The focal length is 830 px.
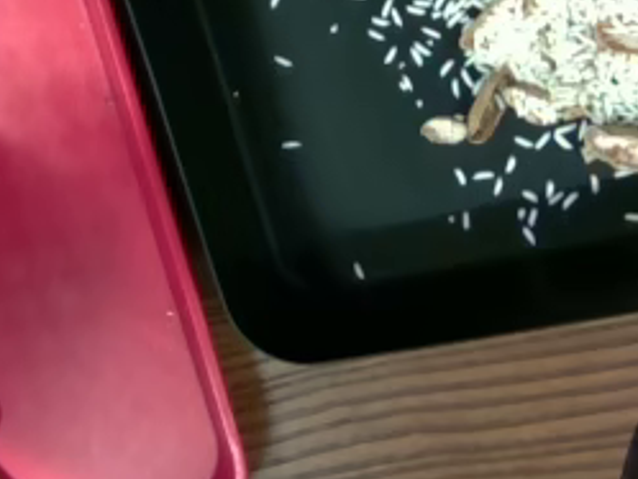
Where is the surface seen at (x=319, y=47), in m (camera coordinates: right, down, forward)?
(0.000, -0.066, 0.281)

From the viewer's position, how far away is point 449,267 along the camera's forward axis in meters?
0.302

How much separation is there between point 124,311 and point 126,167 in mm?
60

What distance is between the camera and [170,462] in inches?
13.82

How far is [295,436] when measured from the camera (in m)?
0.340

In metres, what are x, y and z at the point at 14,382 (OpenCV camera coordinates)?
(-0.131, 0.061, 0.350)

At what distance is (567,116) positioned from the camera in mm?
276

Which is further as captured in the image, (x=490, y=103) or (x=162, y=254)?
(x=162, y=254)

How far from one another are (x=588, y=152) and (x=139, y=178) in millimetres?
156

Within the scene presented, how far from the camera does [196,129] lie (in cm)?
27.1

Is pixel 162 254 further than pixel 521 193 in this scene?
Yes

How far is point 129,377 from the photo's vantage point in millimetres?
340

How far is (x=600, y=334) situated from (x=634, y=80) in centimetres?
9.1

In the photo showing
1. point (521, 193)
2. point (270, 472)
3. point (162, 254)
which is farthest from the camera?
point (270, 472)

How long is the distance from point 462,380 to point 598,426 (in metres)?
0.050

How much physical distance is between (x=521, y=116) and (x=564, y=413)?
11.3 cm

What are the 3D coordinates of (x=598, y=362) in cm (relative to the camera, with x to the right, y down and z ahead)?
(9.7, 4.2, 31.1)

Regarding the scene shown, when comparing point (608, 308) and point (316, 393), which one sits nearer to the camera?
point (608, 308)

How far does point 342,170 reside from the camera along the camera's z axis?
29.5 cm

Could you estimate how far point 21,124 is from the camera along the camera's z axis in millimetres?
306

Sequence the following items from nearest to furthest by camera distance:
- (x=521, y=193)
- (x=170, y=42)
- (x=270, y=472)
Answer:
(x=170, y=42) < (x=521, y=193) < (x=270, y=472)

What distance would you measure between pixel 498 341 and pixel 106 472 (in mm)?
174

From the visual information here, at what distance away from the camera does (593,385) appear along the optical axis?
314 millimetres
